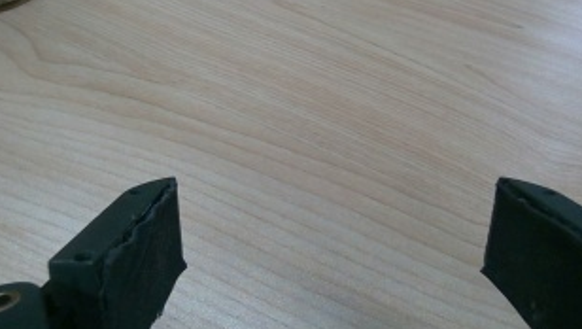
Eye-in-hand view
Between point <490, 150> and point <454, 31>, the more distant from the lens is point <454, 31>.
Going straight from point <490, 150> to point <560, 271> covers one hundred twenty-one millimetres.
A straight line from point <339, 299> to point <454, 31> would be one hundred eighty millimetres long.
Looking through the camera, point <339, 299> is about one hundred thirty-eight millimetres away.
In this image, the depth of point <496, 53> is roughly two hundred thirty millimetres.
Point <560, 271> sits seventy-five millimetres from the camera.
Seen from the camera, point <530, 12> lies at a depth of two hundred sixty-one millimetres.
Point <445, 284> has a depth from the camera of one hundred forty-four millimetres.
